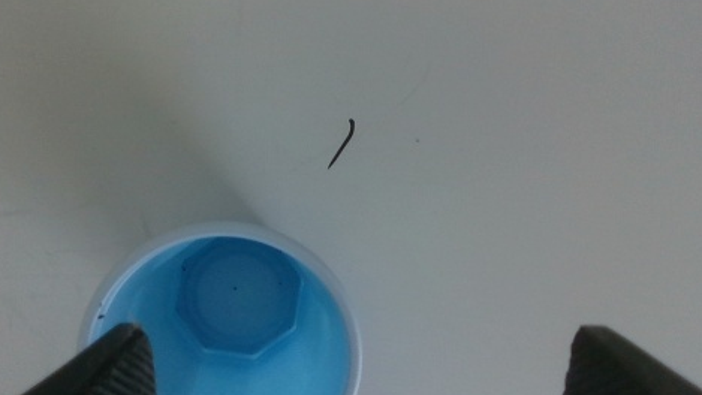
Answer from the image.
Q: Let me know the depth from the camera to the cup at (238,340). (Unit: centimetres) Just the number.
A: 24.9
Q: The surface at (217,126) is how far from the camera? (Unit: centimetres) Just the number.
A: 25.1
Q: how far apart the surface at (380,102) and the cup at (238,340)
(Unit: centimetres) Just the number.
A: 10.3
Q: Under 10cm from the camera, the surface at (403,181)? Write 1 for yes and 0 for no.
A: 0
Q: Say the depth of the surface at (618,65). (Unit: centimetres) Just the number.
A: 26.4
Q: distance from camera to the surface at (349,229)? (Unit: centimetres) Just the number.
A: 25.8
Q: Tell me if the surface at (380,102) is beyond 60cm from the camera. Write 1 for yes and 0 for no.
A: 0
